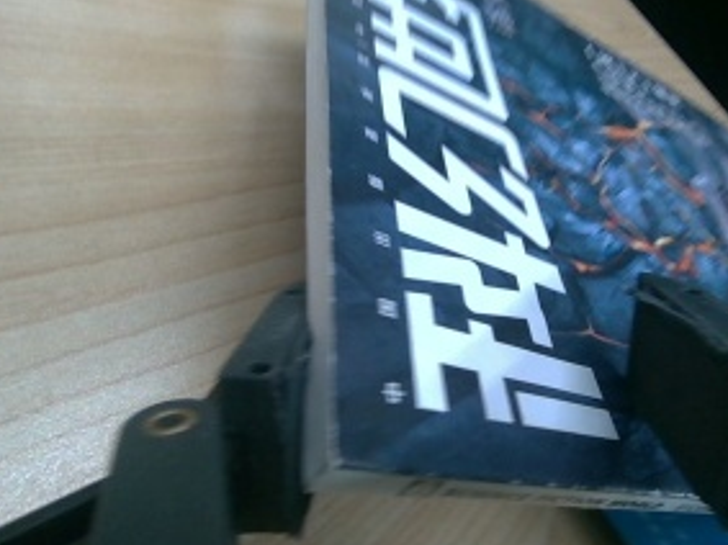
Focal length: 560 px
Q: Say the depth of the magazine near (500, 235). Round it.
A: 4 inches
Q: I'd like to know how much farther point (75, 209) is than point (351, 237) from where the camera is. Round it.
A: 2 inches
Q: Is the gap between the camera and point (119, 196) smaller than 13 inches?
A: Yes
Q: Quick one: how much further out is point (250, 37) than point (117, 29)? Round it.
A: 1 inch
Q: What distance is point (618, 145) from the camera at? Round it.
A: 7 inches
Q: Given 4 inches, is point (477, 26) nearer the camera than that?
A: No
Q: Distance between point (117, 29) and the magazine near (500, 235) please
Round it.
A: 5 inches
